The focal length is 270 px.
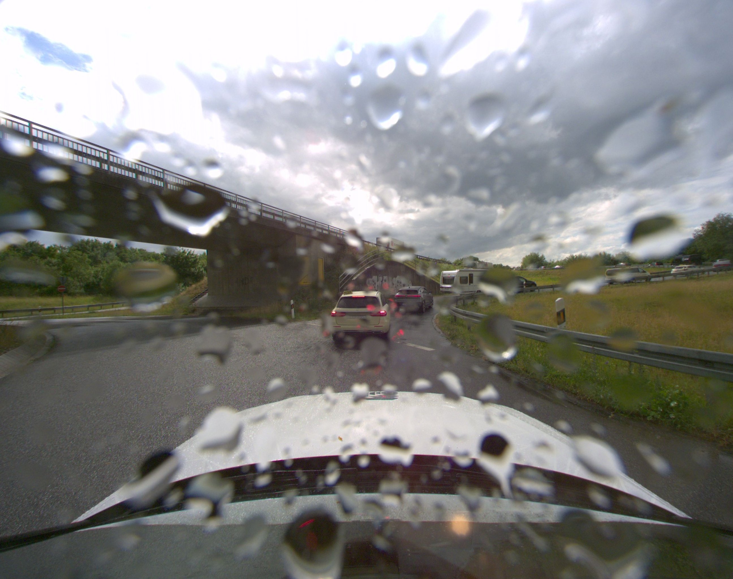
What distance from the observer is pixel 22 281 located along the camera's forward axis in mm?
42879

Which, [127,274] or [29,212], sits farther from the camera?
[127,274]

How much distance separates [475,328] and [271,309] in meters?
14.4

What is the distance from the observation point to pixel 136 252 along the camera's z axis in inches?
3084

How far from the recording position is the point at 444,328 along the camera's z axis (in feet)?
32.1

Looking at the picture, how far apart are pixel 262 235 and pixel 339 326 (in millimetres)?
16162

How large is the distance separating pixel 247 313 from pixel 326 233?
11.2 meters

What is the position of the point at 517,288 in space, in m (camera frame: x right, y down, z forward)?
(12.96, 0.08, 24.45)

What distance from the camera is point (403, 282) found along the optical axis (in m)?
28.2

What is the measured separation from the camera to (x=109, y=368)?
559 centimetres

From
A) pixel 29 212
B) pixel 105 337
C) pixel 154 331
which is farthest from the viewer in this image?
pixel 29 212

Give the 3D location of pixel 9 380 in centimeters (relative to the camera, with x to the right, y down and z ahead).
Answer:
(-644, 163, 488)

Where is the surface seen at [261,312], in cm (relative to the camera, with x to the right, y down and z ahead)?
(-778, 169, 1935)

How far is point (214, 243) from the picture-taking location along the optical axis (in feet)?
72.5

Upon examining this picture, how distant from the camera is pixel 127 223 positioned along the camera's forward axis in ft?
47.0

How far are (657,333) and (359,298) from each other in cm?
888

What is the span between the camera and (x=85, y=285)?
163 feet

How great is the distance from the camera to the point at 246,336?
30.5 ft

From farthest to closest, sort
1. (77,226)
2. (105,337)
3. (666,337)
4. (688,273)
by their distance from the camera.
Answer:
(688,273) > (77,226) > (105,337) > (666,337)

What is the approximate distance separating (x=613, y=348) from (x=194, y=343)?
9.75m

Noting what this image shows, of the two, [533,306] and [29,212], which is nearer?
[29,212]

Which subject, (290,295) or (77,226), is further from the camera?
(290,295)

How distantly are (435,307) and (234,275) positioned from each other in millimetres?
19282
